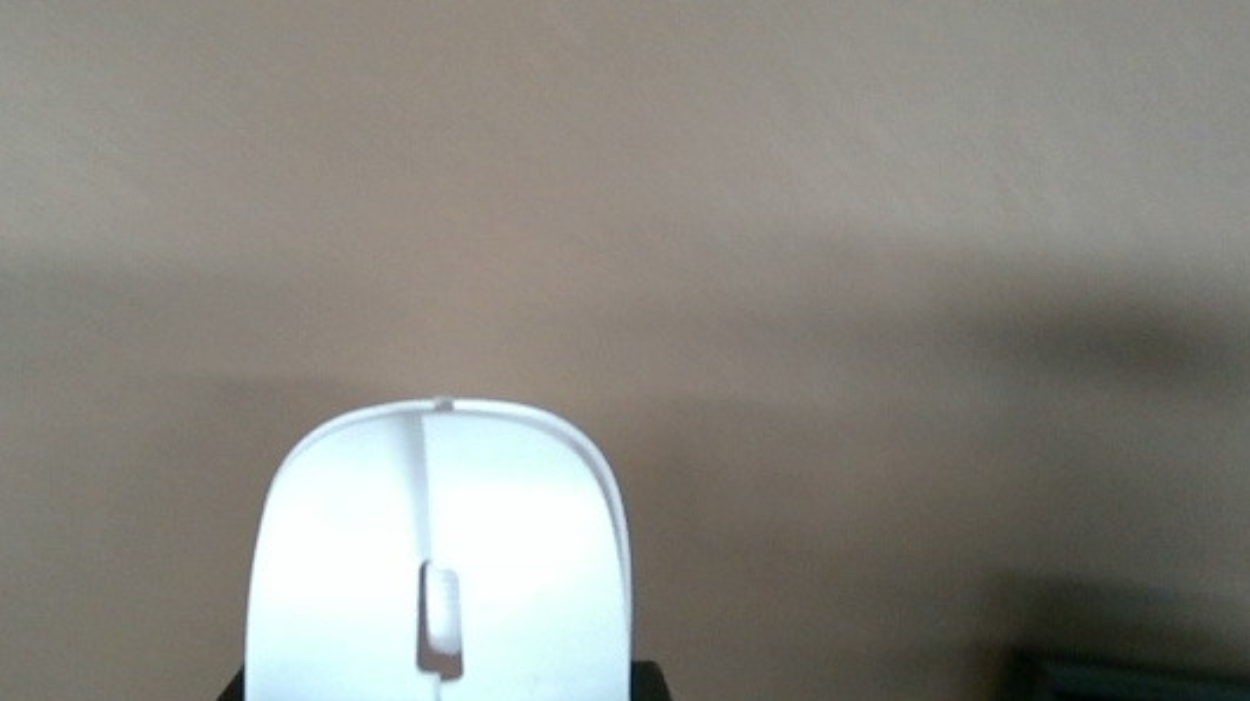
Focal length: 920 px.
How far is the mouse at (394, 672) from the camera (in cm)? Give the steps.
Actual size ≈ 5.6 cm
Edge pixels: (245, 672), (627, 672)
Size in the image = 627 - 245 = 382 px
Distance = focal length · actual size / size in the image = 920 · 5.6 / 382 = 13.5 cm
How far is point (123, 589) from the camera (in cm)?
21.8
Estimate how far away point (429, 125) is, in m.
0.20
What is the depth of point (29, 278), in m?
0.21
